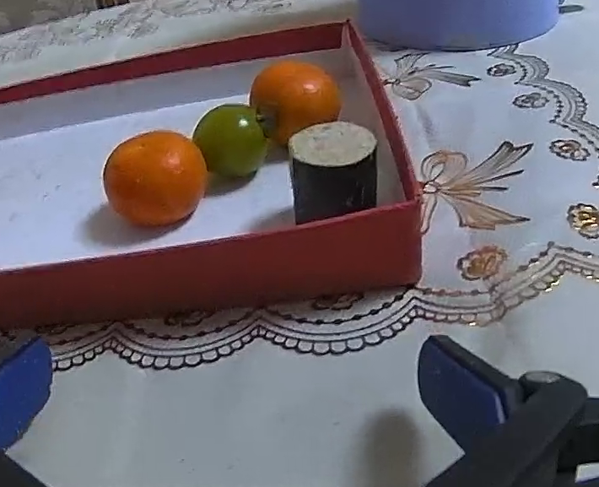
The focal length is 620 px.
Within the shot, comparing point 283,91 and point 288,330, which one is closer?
point 288,330

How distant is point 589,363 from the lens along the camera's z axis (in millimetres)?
174

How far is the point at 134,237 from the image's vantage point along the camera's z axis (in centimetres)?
26.5

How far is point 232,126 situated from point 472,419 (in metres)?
0.19

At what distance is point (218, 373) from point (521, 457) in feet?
0.45

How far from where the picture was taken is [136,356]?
0.21 metres

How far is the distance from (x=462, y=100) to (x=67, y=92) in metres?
0.23

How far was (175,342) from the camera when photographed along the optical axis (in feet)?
0.70

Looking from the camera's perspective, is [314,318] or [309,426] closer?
[309,426]

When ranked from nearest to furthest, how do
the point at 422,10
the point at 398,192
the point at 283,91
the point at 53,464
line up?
the point at 53,464 → the point at 398,192 → the point at 283,91 → the point at 422,10

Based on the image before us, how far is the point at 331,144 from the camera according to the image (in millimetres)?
233

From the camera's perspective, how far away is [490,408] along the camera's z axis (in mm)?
102

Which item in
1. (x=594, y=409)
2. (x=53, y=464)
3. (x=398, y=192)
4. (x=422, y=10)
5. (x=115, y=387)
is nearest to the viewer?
(x=594, y=409)

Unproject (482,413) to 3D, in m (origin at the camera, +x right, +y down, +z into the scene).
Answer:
(0.033, 0.030, 0.105)

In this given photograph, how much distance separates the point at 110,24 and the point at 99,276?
0.46 m

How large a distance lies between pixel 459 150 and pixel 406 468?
0.541 ft

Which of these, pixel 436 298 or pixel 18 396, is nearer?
pixel 18 396

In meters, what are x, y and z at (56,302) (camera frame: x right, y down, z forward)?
(-0.087, 0.022, 0.214)

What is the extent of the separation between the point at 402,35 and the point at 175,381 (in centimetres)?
29.2

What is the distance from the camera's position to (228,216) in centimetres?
26.6

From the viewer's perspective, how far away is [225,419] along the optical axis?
7.21 inches

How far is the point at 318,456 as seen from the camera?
167mm

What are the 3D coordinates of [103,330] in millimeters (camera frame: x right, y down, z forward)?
(-72, 33, 223)
